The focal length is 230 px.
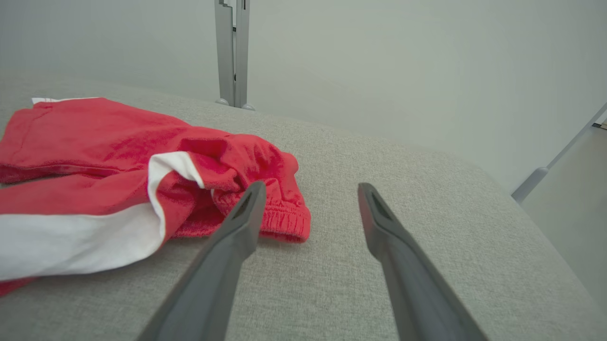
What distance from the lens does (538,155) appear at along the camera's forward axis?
677 millimetres

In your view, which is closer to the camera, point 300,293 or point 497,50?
point 300,293

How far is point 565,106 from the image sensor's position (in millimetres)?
586

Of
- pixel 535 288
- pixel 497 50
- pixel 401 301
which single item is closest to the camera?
pixel 401 301

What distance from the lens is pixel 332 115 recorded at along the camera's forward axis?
0.653 metres

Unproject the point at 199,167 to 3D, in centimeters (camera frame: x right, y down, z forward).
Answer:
(-6.6, -0.1, 14.8)

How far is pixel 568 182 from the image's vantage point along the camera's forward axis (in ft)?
2.342

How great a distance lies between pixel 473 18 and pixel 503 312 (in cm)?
58.5

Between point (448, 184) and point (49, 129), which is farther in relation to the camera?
point (448, 184)

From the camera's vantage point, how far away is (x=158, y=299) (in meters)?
0.139

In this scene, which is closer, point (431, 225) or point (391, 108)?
point (431, 225)

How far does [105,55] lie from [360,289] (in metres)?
0.809

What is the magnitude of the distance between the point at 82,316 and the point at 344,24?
23.98 inches

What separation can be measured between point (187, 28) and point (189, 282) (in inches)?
26.05

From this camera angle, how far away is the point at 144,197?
142 mm

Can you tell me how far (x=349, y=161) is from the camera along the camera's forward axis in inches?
11.48

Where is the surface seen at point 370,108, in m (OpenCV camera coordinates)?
(0.179, -0.165, 0.631)

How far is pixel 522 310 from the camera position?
17.8 centimetres

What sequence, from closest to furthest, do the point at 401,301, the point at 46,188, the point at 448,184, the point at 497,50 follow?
1. the point at 401,301
2. the point at 46,188
3. the point at 448,184
4. the point at 497,50

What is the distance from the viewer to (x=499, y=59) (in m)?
0.538

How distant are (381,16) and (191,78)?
0.495 metres

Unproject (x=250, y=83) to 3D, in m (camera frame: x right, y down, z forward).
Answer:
(-0.143, -0.229, 0.622)

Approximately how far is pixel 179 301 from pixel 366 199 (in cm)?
7.0
